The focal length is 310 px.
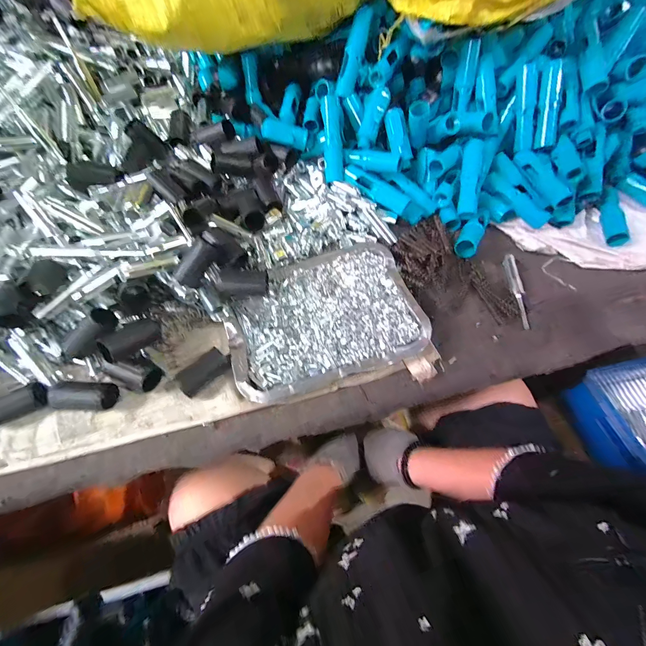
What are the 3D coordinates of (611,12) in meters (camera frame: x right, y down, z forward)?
(0.480, -0.516, 0.518)

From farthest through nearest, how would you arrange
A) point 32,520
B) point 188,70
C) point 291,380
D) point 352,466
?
1. point 32,520
2. point 188,70
3. point 352,466
4. point 291,380

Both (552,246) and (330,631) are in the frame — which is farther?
(552,246)

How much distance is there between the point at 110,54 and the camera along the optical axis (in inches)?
23.69

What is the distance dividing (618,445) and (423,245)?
499mm

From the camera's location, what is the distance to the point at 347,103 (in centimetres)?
52.1

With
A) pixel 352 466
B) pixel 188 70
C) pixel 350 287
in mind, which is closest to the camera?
pixel 350 287

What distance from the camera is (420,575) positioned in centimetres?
21.8

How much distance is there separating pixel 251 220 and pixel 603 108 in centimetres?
59.7

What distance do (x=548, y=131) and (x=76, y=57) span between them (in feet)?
2.723

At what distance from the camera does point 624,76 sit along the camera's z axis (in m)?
0.489

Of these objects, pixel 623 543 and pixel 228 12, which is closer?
pixel 623 543

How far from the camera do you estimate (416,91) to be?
0.570m

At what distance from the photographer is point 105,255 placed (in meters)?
0.399

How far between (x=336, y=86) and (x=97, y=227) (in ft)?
1.411

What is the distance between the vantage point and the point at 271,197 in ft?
1.670

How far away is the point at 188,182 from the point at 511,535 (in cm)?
57.9

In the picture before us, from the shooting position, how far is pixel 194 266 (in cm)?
40.6

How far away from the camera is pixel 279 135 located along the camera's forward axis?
1.689ft

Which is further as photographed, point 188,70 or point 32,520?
point 32,520

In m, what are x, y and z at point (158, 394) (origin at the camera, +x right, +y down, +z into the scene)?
(-0.208, 0.090, 0.393)

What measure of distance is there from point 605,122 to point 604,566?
0.654 metres

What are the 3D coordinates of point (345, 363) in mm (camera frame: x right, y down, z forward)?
(28, 50, 389)
